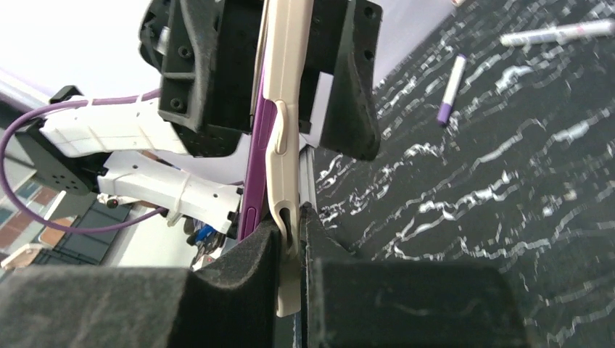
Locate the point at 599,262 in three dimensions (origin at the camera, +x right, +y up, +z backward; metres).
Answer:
(0.218, -0.064, -0.232)

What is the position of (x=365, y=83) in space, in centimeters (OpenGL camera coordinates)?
(3.3, 5.3, -17.7)

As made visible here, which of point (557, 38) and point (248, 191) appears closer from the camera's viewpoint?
point (248, 191)

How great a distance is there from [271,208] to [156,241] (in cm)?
196.5

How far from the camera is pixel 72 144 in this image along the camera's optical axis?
0.381 metres

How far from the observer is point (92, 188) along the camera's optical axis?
0.428 m

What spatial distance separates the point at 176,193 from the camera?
0.455 metres

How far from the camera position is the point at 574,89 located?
12.45 inches

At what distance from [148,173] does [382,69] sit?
492 mm

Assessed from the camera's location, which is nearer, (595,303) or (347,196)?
(595,303)

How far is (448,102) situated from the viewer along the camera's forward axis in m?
0.446

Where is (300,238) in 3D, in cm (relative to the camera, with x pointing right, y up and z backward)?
(-0.3, -2.2, -11.2)

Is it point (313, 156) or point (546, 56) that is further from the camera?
point (313, 156)

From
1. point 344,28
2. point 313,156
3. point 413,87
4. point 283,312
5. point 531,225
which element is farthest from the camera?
point 313,156

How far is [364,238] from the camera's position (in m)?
0.449

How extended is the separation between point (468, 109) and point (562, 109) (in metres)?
0.114

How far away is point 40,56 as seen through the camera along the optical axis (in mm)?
616

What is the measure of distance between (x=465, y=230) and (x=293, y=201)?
27.9 centimetres

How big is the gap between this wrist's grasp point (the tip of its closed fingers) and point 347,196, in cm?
39.7

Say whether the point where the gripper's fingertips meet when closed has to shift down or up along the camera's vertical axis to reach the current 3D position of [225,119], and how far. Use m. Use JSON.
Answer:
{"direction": "up", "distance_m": 0.054}

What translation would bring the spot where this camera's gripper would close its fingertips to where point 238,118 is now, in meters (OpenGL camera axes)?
(-0.036, 0.055, -0.049)

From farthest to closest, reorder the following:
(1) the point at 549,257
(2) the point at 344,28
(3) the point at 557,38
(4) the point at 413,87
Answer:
1. (4) the point at 413,87
2. (3) the point at 557,38
3. (1) the point at 549,257
4. (2) the point at 344,28

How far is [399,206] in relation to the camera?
427 millimetres

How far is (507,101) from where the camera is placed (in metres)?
0.373

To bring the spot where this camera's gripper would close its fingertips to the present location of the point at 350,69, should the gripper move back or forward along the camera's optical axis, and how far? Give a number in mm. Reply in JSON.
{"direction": "forward", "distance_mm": 31}

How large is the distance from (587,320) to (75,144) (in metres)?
0.528

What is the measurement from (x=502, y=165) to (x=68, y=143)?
504 millimetres
